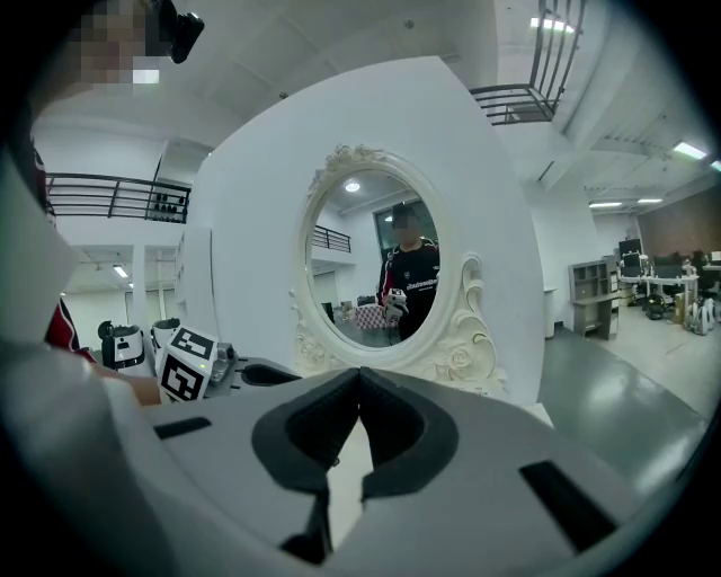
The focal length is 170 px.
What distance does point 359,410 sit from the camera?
98 mm

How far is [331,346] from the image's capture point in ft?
1.761

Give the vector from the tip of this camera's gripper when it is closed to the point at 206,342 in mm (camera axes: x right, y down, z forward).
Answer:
(-209, 25, 76)

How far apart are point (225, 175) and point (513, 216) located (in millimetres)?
2014

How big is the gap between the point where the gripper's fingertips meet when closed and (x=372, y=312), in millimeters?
428

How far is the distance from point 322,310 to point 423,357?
1.229 feet

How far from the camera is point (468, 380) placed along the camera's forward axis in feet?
1.090

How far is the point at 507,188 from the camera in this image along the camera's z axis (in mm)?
309

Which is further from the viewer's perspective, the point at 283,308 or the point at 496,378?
the point at 283,308

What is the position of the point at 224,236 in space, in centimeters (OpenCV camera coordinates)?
(-104.9, -38.8, 107.5)

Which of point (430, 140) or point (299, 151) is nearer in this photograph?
point (430, 140)

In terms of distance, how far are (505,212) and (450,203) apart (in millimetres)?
140

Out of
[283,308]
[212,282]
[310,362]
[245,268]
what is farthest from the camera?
[212,282]

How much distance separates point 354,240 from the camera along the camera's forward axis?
0.551 meters

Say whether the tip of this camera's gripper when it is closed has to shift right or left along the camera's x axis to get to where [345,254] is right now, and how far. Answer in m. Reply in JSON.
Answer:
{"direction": "left", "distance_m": 0.047}

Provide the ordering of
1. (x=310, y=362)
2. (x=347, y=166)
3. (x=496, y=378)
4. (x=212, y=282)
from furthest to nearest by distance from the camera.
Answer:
(x=212, y=282), (x=310, y=362), (x=347, y=166), (x=496, y=378)

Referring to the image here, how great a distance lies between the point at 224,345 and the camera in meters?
0.199

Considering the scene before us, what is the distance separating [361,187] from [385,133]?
0.642ft

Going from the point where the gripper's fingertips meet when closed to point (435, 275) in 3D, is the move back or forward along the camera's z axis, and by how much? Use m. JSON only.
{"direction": "forward", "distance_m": 0.303}

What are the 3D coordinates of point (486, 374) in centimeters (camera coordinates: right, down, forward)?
(29.4, 20.8, 32.0)

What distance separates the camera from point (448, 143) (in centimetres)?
35.4

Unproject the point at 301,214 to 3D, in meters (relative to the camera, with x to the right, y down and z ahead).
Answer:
(-0.217, -0.261, 0.572)

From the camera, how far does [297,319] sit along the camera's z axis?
0.624 metres

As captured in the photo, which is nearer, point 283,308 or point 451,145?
point 451,145

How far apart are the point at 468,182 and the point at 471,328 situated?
0.362 m

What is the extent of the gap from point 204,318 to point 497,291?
187.9 centimetres

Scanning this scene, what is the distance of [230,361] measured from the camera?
195mm
